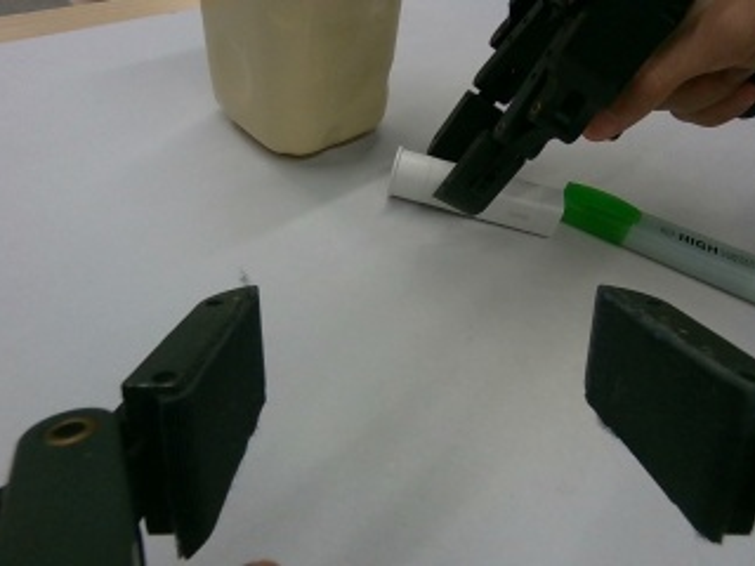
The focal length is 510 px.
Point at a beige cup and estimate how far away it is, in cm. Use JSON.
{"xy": [298, 53], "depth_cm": 23.7}
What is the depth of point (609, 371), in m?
0.095
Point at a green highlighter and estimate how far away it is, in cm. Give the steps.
Pixel: (746, 277)
Opposite edges: (671, 266), (687, 229)
Size in pixels = √((687 − 671)² + (266 − 229)²) = 40 px
Actual size ≈ 2.1 cm
Distance from the camera = focal length × actual size / size in pixels = 510 × 2.1 / 40 = 26.8 cm
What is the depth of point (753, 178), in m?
0.340
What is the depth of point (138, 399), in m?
0.067
